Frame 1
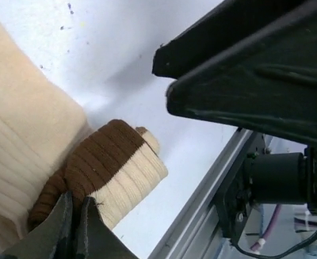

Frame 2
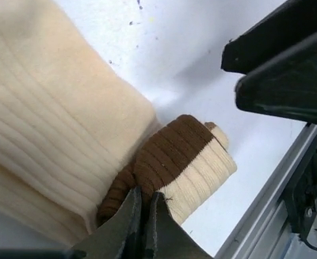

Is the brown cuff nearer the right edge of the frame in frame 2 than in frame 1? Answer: Yes.
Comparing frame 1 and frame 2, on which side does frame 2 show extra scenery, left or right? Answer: Left.
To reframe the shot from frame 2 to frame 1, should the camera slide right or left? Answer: Right.
